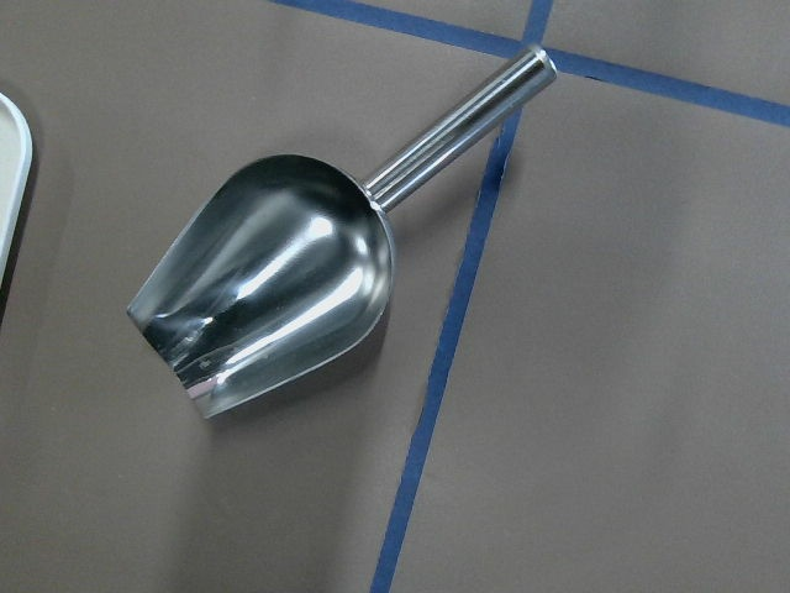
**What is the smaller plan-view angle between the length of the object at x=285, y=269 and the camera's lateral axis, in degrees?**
~38 degrees

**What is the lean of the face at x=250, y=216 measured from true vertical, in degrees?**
~68 degrees

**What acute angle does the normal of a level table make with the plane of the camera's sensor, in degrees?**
~85 degrees

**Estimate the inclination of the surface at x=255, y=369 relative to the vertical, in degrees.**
~73 degrees

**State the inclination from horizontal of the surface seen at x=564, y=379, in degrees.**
~0 degrees

